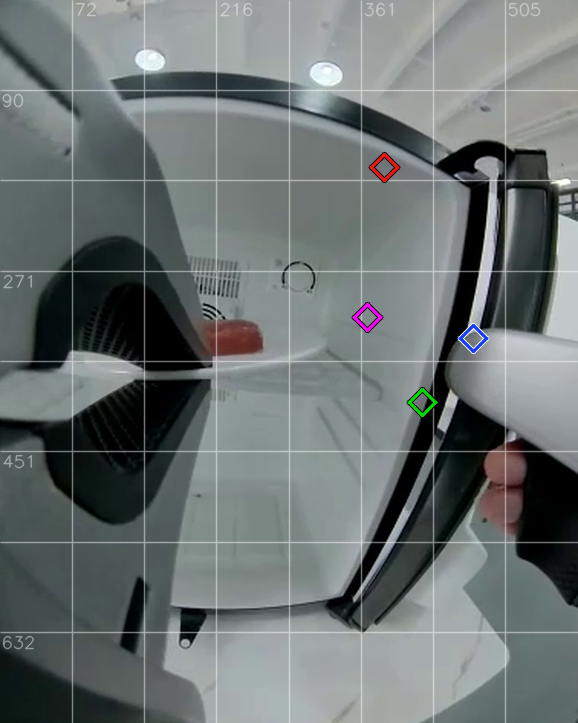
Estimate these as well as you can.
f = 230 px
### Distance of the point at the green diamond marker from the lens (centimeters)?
13.5cm

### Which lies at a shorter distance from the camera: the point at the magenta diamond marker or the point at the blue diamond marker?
the point at the blue diamond marker

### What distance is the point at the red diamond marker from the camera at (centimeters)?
10.7cm

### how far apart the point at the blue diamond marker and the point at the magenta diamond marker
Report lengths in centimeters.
15.3cm

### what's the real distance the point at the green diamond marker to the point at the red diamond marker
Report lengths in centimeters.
15.0cm

